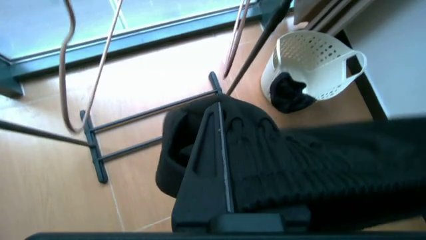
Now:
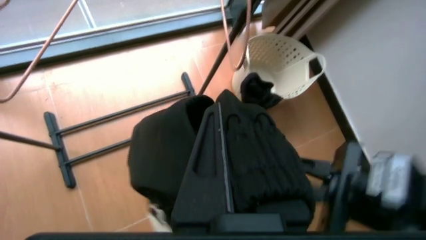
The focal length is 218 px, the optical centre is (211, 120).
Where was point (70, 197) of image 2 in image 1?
[103, 191]
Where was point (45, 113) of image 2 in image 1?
[81, 112]
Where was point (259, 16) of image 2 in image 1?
[291, 11]
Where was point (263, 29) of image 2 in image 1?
[295, 25]
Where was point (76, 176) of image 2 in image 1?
[108, 172]
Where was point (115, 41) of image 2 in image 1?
[145, 41]
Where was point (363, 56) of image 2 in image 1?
[412, 52]
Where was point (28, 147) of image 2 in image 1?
[66, 142]
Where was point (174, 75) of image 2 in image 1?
[201, 74]
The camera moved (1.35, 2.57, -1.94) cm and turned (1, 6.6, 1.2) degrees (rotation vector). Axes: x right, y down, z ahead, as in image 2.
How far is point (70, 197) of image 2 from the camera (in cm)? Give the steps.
In image 1: (103, 191)
Lens distortion: small
With the camera's turn undone = (103, 191) rotated by (-1, -6.6, -1.2) degrees = (71, 203)
Disparity in y = 203 - 197 = 6 px, too small to triangulate
Depth ≈ 107.9 cm
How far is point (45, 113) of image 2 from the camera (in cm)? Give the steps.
In image 1: (81, 112)
Lens distortion: small
With the camera's turn undone = (81, 112) rotated by (-1, -6.6, -1.2) degrees = (44, 119)
Disparity in y = 119 - 113 = 6 px, too small to triangulate
Depth ≈ 113.5 cm
